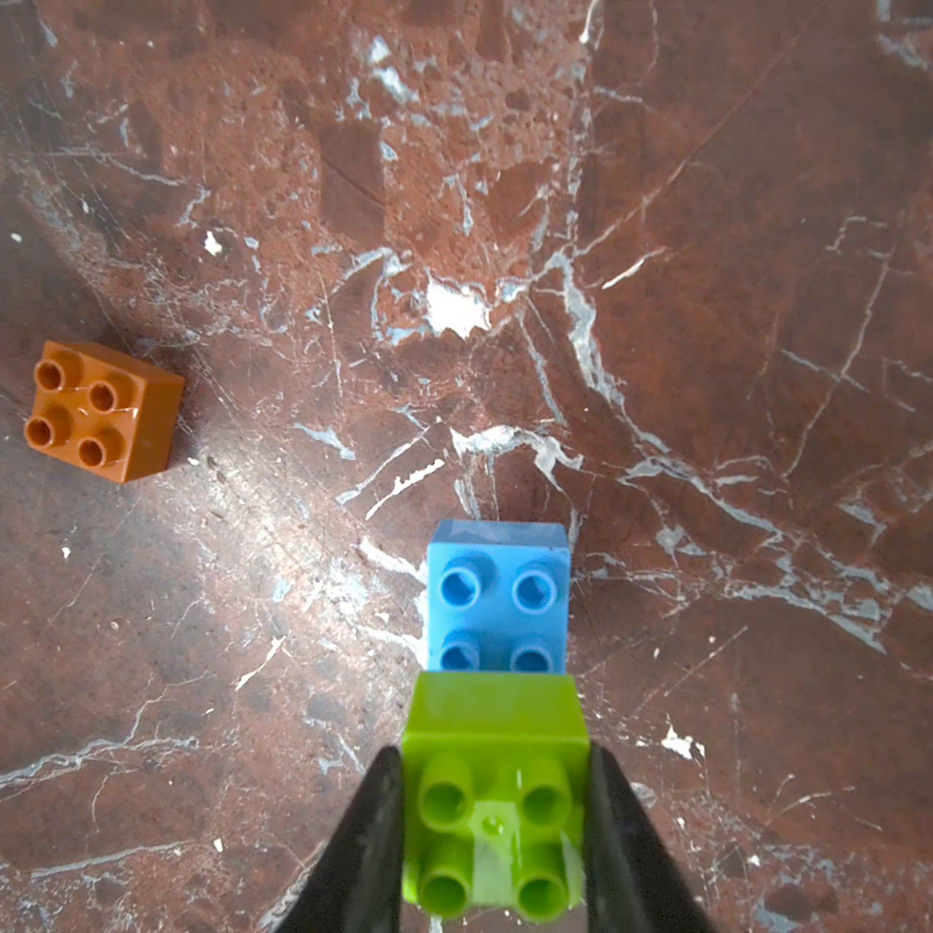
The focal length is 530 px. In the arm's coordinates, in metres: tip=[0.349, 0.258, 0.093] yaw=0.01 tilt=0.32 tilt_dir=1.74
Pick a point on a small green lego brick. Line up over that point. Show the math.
Small green lego brick: at (494, 743)
Going straight down, the gripper lands at: (492, 770)
Error right in the picture ≈ 0.001 m
Error up in the picture ≈ 0.010 m
Picture right, in the arm's axes = (cos(yaw), sin(yaw)) = (cos(0.01), sin(0.01)) = (1.000, 0.010)
Picture up, in the arm's axes = (-sin(yaw), cos(yaw)) = (-0.010, 1.000)
Move = error right * picture right + error up * picture up = 0.001 * (1.000, 0.010) + 0.010 * (-0.010, 1.000) = (0.001, 0.010) m
Target = tip + move = (0.349, 0.258) + (0.001, 0.010) = (0.350, 0.268) m
Distance to move = sqrt(0.001^2 + 0.010^2) = 0.010 m
Lined up before moving (within 0.02 m)? 0.010 < 0.02, so yes
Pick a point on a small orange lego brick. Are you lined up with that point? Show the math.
Small orange lego brick: at (105, 413)
Going straight down, the gripper lands at: (492, 770)
Error right in the picture ≈ -0.114 m
Error up in the picture ≈ 0.055 m
Picture right, in the arm's axes = (cos(yaw), sin(yaw)) = (cos(0.01), sin(0.01)) = (1.000, 0.010)
Picture up, in the arm's axes = (-sin(yaw), cos(yaw)) = (-0.010, 1.000)
Move = error right * picture right + error up * picture up = -0.114 * (1.000, 0.010) + 0.055 * (-0.010, 1.000) = (-0.115, 0.054) m
Target = tip + move = (0.349, 0.258) + (-0.115, 0.054) = (0.234, 0.312) m
Distance to move = sqrt((-0.115)^2 + 0.054^2) = 0.127 m
Lined up (within 0.02 m)? 0.127 >= 0.02, so no
